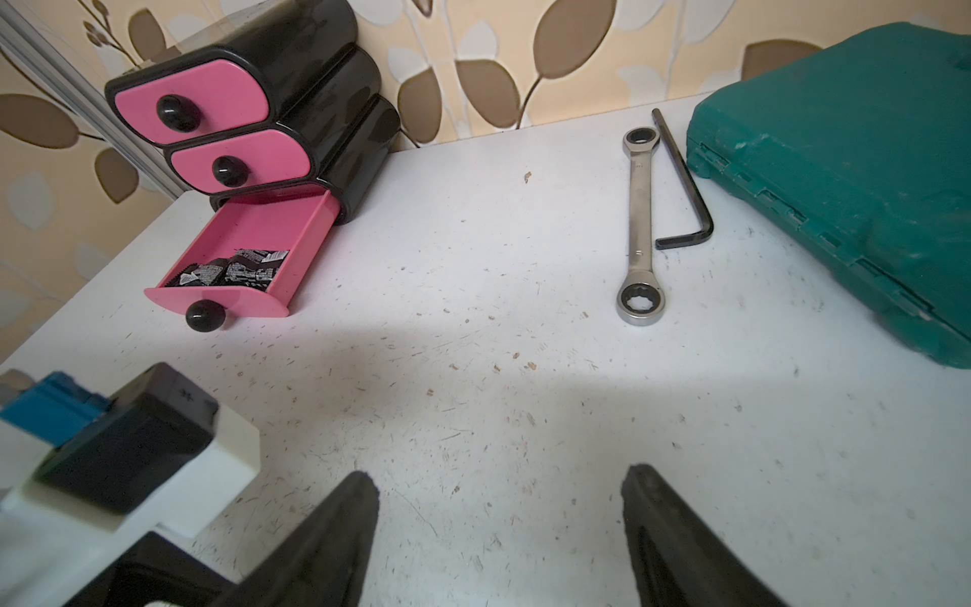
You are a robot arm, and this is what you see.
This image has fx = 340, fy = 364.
Input: Quick sanity check: is the round black knob at (204,314) closer than 12 inches to the end effector tips?
Output: No
Input: Measure the sideways offset of the wrench from the jaws.
Output: 4.3 inches right
Input: How far back from the lens is the wrench?
Output: Around 10.2 inches
